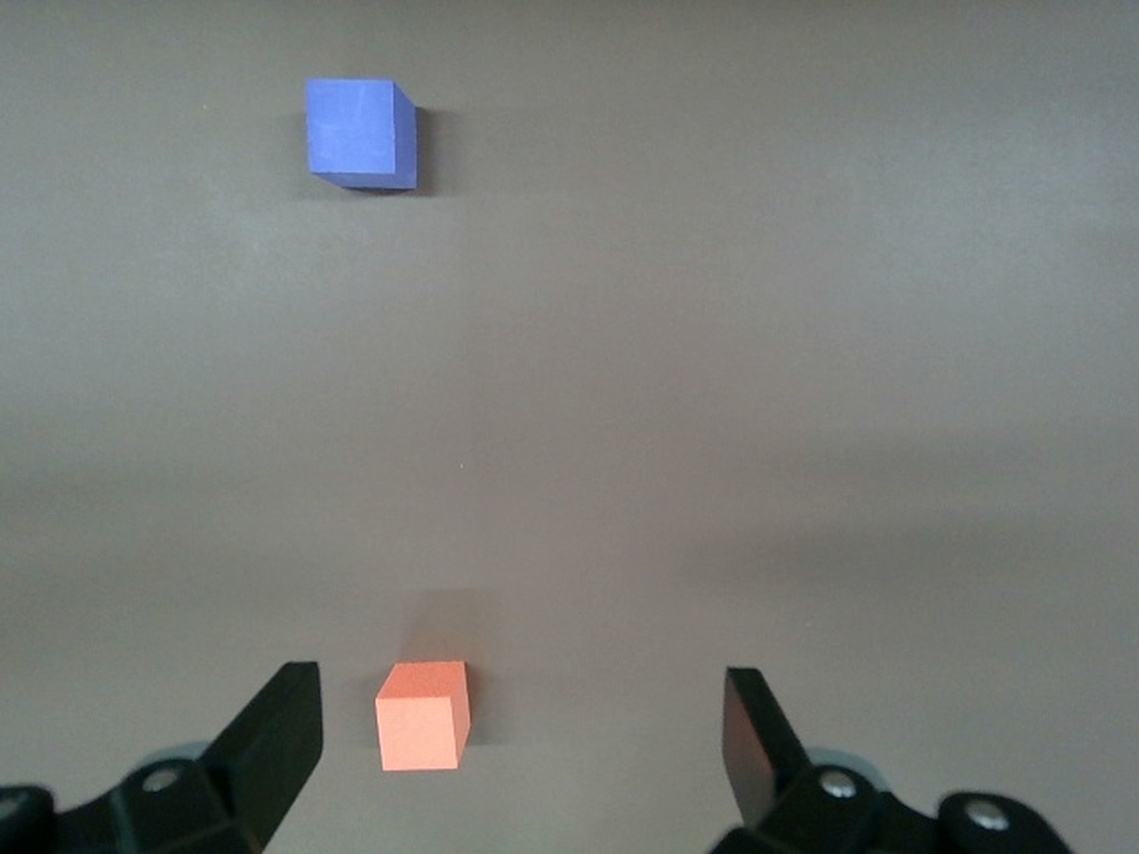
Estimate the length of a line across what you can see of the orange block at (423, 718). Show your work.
Real span ≈ 8.4 cm
Edge pixels: (421, 661), (425, 768)
Span in pixels = √((425 - 421)² + (768 - 661)²) = 107 px
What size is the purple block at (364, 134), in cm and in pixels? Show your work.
Real span ≈ 7.8 cm
Edge pixels: (306, 134), (417, 134)
Span in pixels = 417 - 306 = 111 px
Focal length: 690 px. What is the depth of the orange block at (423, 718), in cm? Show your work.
Distance from the camera = focal length × real span / span in pixels = 690 × 8.4 / 107 = 54.2 cm
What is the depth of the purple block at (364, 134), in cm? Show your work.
Distance from the camera = focal length × real span / span in pixels = 690 × 7.8 / 111 = 48.5 cm
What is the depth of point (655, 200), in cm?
52.5
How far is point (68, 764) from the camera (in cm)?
62.0
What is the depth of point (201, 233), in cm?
53.3
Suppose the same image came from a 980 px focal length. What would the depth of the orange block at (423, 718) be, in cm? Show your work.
Distance from the camera = focal length × real span / span in pixels = 980 × 8.4 / 107 = 76.9 cm
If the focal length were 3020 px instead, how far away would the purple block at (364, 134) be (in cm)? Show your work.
Distance from the camera = focal length × real span / span in pixels = 3020 × 7.8 / 111 = 212.2 cm
